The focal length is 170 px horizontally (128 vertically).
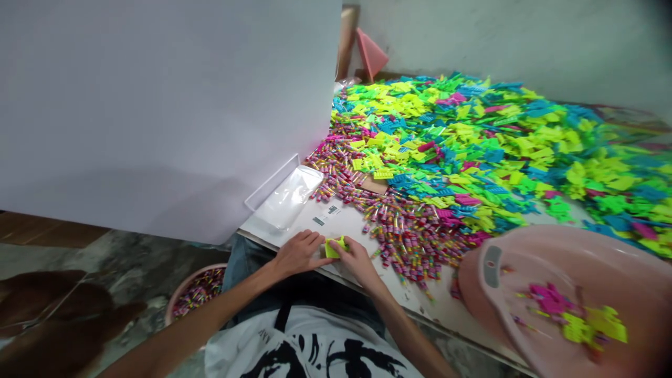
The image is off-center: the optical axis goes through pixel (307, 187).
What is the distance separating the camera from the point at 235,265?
449 mm

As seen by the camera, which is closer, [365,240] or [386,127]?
[365,240]

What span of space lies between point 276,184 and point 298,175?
3.01 inches

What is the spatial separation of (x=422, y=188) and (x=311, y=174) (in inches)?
13.13

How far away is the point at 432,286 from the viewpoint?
364mm

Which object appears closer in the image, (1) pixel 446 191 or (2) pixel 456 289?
(2) pixel 456 289

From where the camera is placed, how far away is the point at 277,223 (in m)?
0.428

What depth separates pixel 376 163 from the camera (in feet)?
1.763

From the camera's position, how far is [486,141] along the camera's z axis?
566 mm

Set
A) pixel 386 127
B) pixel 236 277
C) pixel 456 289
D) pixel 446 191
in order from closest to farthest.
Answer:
pixel 456 289, pixel 236 277, pixel 446 191, pixel 386 127

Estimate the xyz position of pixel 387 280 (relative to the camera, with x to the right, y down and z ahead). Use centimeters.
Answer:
(17.7, 27.6, 36.8)

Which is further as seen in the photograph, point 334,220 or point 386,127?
point 386,127

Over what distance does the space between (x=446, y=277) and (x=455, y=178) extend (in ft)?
1.246

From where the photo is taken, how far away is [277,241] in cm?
41.7

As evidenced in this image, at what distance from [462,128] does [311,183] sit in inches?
24.06

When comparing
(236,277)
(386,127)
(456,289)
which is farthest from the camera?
(386,127)

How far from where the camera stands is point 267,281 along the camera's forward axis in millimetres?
326

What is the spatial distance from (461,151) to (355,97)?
513mm

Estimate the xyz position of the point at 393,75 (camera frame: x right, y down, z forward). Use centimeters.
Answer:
(45.7, -79.2, 88.0)

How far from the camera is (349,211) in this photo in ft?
1.546

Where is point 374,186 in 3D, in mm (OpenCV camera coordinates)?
(202, -4, 504)

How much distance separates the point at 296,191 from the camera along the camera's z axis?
0.469 m

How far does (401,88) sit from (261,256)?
98.2cm
